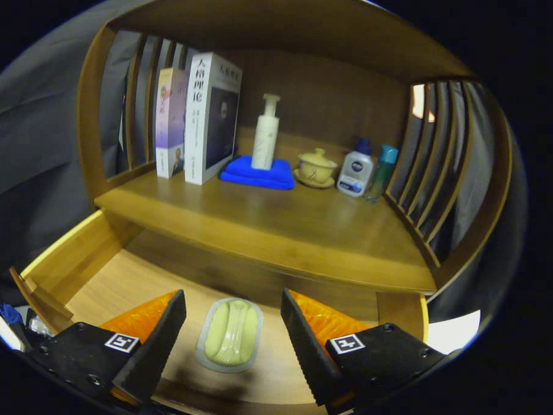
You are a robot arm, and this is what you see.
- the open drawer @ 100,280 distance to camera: 20.0 cm
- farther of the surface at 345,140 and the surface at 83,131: the surface at 345,140
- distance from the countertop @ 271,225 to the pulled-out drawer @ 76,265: 29.7 cm
